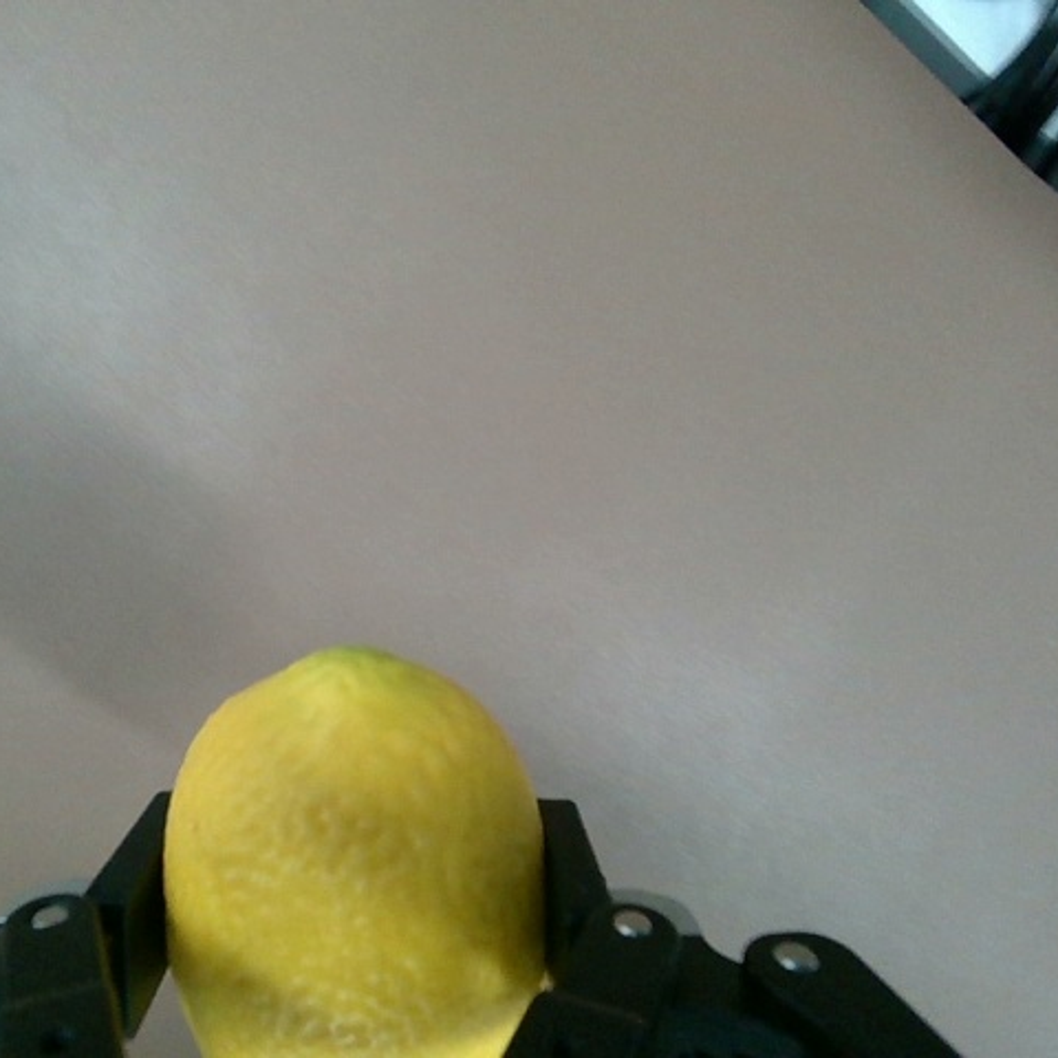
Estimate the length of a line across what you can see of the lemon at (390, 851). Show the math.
Actual size ≈ 6.0 cm
Opposite edges: (166, 851), (541, 851)
Size in the image = 541 − 166 = 375 px
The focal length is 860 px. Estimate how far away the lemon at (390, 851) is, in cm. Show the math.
Depth = focal length × actual size ÷ size in the image = 860 × 6.0 ÷ 375 = 13.8 cm
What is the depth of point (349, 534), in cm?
28.9
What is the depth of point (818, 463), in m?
0.311
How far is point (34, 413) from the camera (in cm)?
27.4
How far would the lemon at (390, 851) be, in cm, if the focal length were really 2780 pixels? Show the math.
Depth = focal length × actual size ÷ size in the image = 2780 × 6.0 ÷ 375 = 44.5 cm
